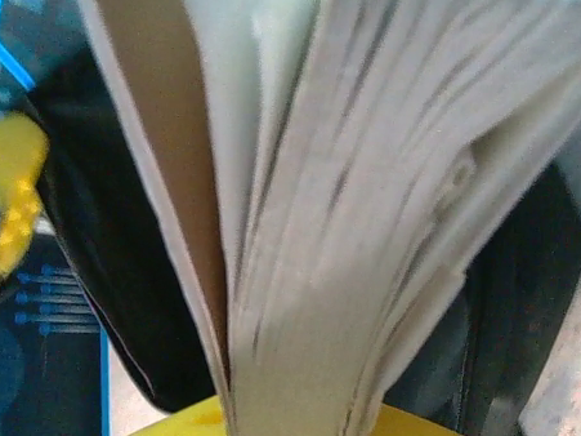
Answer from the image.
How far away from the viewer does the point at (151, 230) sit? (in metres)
0.23 metres.

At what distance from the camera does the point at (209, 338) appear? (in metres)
0.06 metres.

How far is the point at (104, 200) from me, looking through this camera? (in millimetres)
213 millimetres.

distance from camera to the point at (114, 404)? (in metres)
0.80 metres.

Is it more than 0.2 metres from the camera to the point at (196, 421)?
No.

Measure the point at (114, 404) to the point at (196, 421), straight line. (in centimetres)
82 centimetres.

